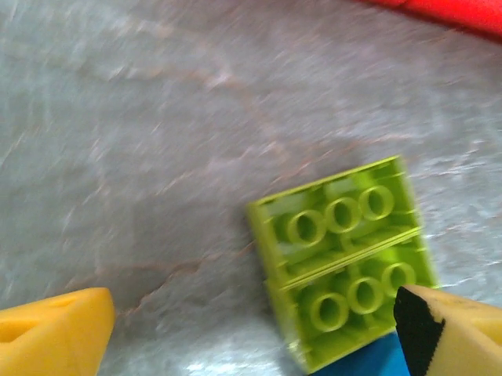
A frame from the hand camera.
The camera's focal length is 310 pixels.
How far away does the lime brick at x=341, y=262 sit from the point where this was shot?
That's 11.6 cm.
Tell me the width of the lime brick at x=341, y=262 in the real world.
6.7 cm
